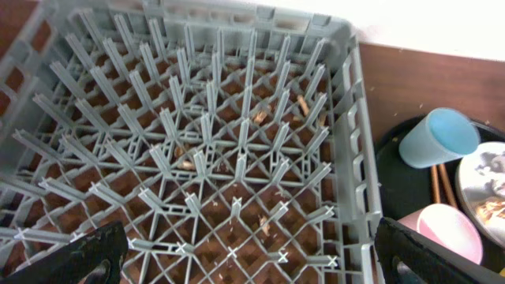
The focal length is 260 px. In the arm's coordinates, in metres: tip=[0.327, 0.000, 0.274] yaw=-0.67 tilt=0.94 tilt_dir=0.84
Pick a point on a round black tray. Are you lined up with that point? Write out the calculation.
Round black tray: pixel (405, 181)
Where the gripper would land, going straight down: (233, 263)
Error right in the picture ≈ 0.276 m
Error up in the picture ≈ 0.123 m
Picture right, in the arm's axes = (cos(yaw), sin(yaw)) = (cos(-0.67), sin(-0.67)) = (0.784, -0.621)
Picture up, in the arm's axes = (-sin(yaw), cos(yaw)) = (0.621, 0.784)
Move = error right × picture right + error up × picture up = 0.276 × (0.784, -0.621) + 0.123 × (0.621, 0.784) = (0.293, -0.075) m
Target = tip + move = (0.327, 0.000) + (0.293, -0.075) = (0.620, -0.075) m
Distance to move = √(0.293² + (-0.075)²) = 0.302 m
Lined up (within 0.02 m)? 0.302 ≥ 0.02, so no
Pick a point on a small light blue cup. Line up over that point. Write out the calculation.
Small light blue cup: pixel (423, 147)
Where the gripper would land, going straight down: (233, 263)
Error right in the picture ≈ 0.274 m
Error up in the picture ≈ 0.156 m
Picture right, in the arm's axes = (cos(yaw), sin(yaw)) = (cos(-0.67), sin(-0.67)) = (0.784, -0.621)
Picture up, in the arm's axes = (-sin(yaw), cos(yaw)) = (0.621, 0.784)
Move = error right × picture right + error up × picture up = 0.274 × (0.784, -0.621) + 0.156 × (0.621, 0.784) = (0.312, -0.048) m
Target = tip + move = (0.327, 0.000) + (0.312, -0.048) = (0.639, -0.048) m
Distance to move = √(0.312² + (-0.048)²) = 0.316 m
Lined up to begin with (within 0.02 m)? 0.316 ≥ 0.02, so no
